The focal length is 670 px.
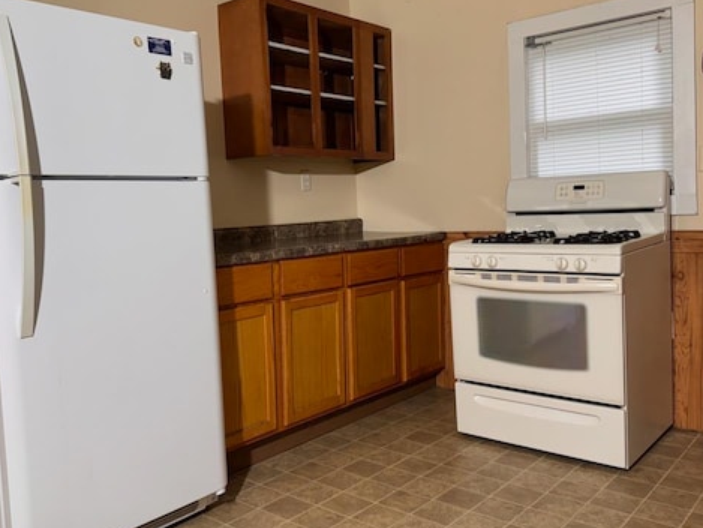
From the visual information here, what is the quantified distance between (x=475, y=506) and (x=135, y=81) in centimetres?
183

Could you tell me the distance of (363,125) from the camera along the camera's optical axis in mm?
3698

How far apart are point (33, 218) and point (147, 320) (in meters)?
0.48

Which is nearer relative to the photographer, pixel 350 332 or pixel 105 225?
pixel 105 225

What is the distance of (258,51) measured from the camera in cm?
311

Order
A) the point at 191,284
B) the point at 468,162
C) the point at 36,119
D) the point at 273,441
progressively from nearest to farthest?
the point at 36,119
the point at 191,284
the point at 273,441
the point at 468,162

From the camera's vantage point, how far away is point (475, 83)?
11.8 ft

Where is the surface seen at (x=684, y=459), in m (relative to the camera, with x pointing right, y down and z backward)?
(1.34, 0.79, -2.75)

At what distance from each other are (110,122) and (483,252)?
1.63 meters

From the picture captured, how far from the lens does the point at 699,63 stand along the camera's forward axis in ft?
9.60

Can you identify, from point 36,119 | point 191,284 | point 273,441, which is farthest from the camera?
point 273,441

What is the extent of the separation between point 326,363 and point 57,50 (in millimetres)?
1753

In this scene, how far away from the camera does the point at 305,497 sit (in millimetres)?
2507

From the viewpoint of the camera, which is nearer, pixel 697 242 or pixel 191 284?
pixel 191 284

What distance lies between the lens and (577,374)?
105 inches

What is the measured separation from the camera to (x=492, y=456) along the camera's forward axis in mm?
2854

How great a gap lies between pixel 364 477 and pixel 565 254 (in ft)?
3.89

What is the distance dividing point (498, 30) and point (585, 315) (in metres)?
1.66

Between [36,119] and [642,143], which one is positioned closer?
[36,119]

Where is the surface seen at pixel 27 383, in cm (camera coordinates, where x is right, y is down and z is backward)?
(-89, 33, -181)

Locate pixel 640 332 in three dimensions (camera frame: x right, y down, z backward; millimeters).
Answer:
(1163, 273, -2730)

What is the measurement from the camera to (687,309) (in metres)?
3.04

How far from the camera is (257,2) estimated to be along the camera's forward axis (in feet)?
10.1
